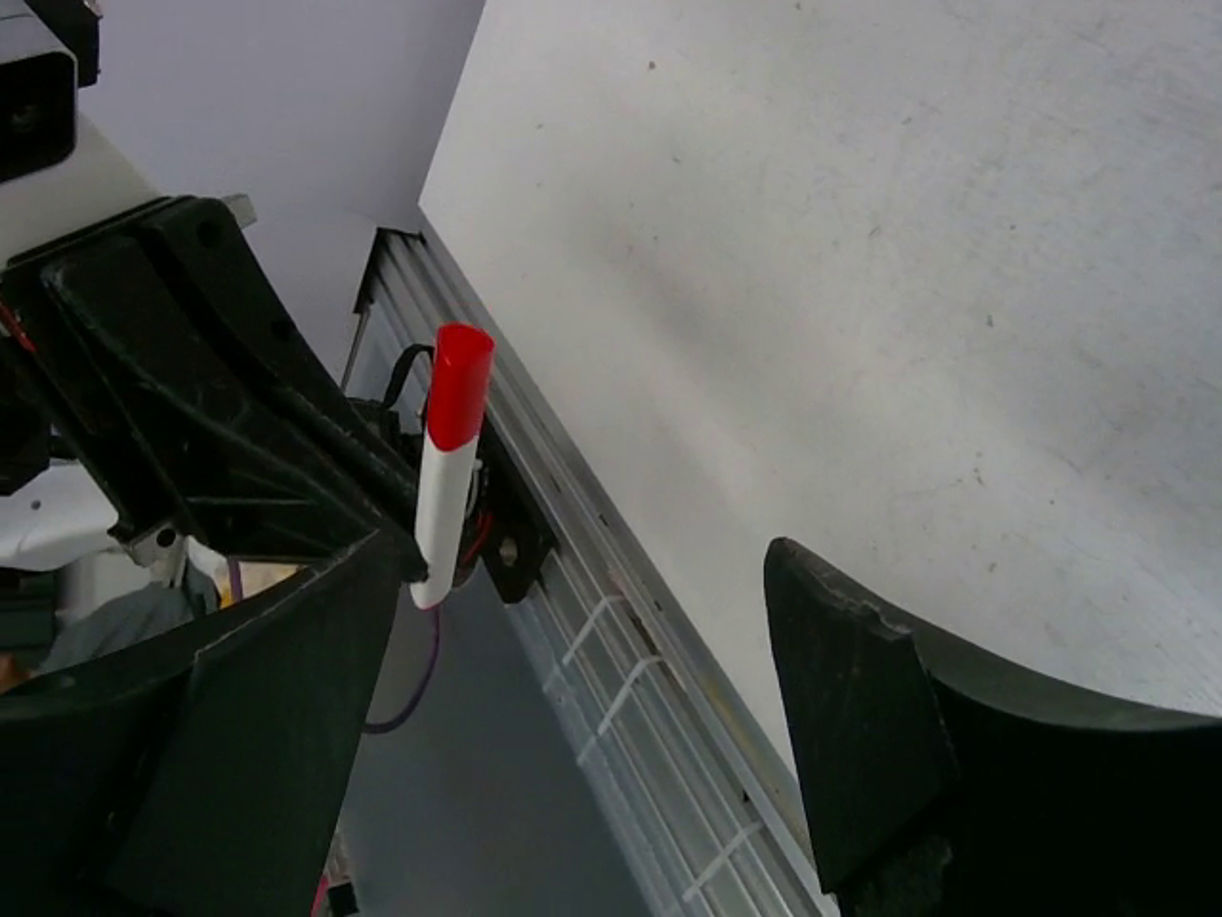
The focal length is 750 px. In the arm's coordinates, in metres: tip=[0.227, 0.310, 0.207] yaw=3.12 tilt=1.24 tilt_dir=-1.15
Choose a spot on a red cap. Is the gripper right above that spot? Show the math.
Red cap: pixel (464, 348)
Where the gripper would land: (1009, 564)
Offset right in the picture ≈ -0.015 m
Offset up in the picture ≈ 0.042 m
Picture right, in the arm's axes = (cos(yaw), sin(yaw)) = (cos(3.12), sin(3.12)) = (-1.000, 0.022)
Picture up, in the arm's axes = (-sin(yaw), cos(yaw)) = (-0.022, -1.000)
Move = offset right * picture right + offset up * picture up = -0.015 * (-1.000, 0.022) + 0.042 * (-0.022, -1.000) = (0.014, -0.042) m
New position = tip + move = (0.227, 0.310) + (0.014, -0.042) = (0.241, 0.268) m
Distance to move = sqrt(0.014^2 + (-0.042)^2) = 0.044 m
Lined up (within 0.02 m)? 0.044 >= 0.02, so no
